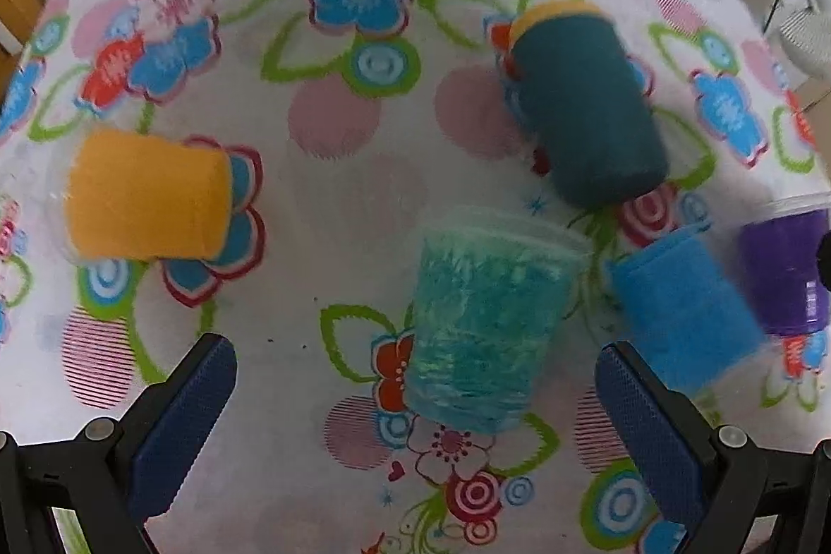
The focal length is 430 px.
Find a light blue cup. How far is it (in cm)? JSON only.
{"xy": [496, 283], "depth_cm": 15.3}
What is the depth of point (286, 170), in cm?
23.0
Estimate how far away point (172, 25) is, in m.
0.27
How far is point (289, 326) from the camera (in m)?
0.20
